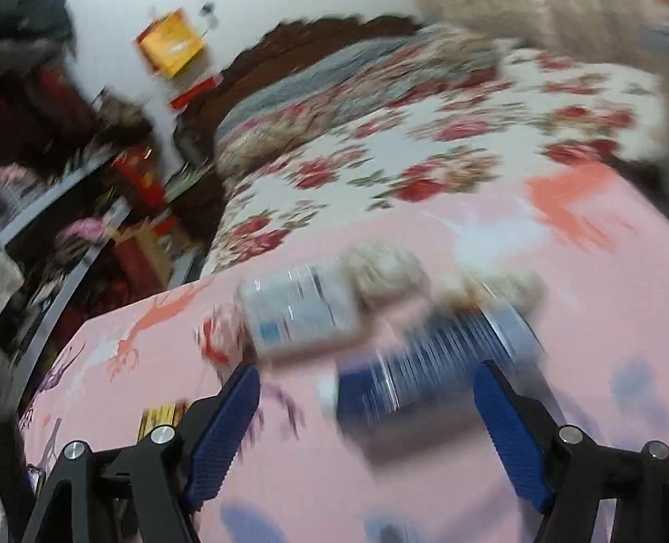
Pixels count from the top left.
At what distance from the camera does the spot at (x=148, y=491) appear? Reply in plain English.
The depth is 5.4cm.
Can you measure the spot at (x=253, y=319) to the spot at (x=479, y=158)? Reply in plain English.
Roughly 55.4cm in a straight line.
Does the spot at (x=192, y=132) appear deeper in the image than the spot at (x=253, y=319)?
yes
